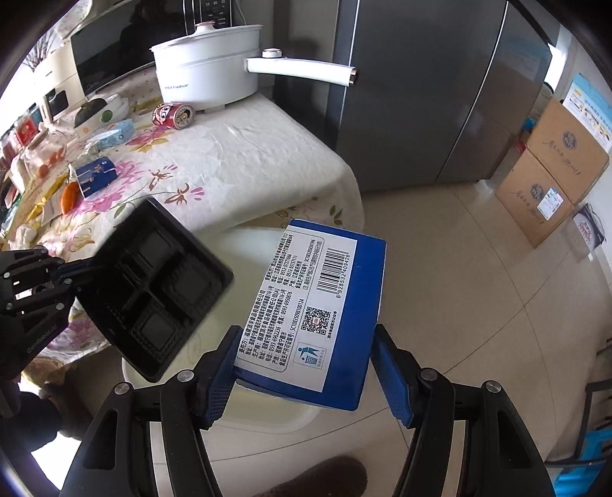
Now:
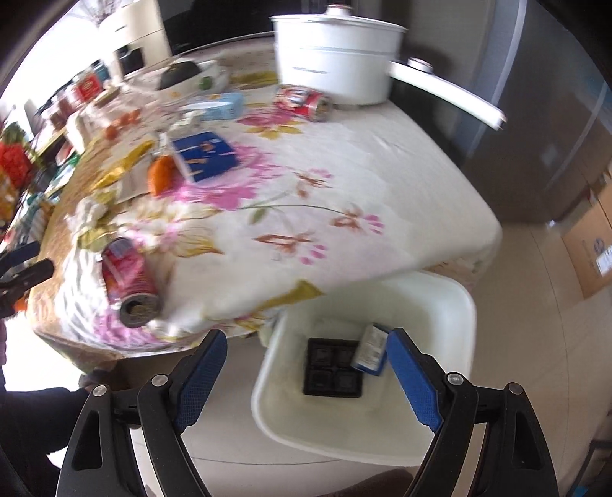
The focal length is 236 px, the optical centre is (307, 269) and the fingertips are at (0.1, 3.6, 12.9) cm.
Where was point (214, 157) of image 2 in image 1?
[100, 175]
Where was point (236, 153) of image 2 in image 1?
[117, 169]
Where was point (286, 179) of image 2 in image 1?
[144, 179]
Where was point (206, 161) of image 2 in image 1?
[93, 179]
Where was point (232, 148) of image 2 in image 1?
[115, 165]
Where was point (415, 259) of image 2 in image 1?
[228, 212]
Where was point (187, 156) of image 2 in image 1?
[82, 178]
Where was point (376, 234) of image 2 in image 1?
[196, 201]
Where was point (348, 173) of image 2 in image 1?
[190, 162]
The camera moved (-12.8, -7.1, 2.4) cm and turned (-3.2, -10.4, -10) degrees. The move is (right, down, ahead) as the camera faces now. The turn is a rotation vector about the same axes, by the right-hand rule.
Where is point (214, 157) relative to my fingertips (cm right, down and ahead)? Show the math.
In image 1: (100, 175)
Lens distortion: too large to triangulate
Depth by eye ≈ 25.0 cm
Right of the camera ≈ -11.4 cm
Down from the camera ≈ -13.7 cm
From the fingertips = (right, down, depth) - fingertips = (-11.4, -13.7, 25.0) - (0.1, 3.6, 12.9) = (-11.5, -17.3, 12.1) cm
Between the fingers? no
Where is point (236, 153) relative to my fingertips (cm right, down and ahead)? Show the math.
In image 1: (117, 169)
Lens distortion: too large to triangulate
Depth by eye ≈ 26.4 cm
Right of the camera ≈ -9.0 cm
Down from the camera ≈ -14.7 cm
From the fingertips = (right, down, depth) - fingertips = (-9.0, -14.7, 26.4) - (0.1, 3.6, 12.9) = (-9.1, -18.3, 13.5) cm
Between the fingers? no
